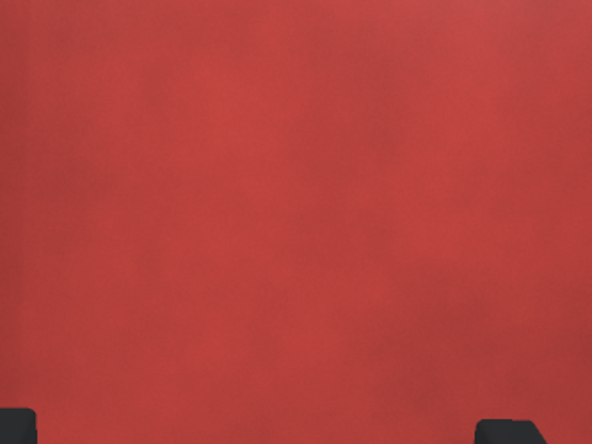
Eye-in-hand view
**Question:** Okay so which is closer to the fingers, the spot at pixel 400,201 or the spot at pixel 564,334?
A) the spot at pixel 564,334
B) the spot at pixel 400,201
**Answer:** B) the spot at pixel 400,201

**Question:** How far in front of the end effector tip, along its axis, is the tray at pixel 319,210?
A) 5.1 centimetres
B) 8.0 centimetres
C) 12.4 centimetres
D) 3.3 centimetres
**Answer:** C) 12.4 centimetres

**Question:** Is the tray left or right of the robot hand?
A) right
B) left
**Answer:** A) right

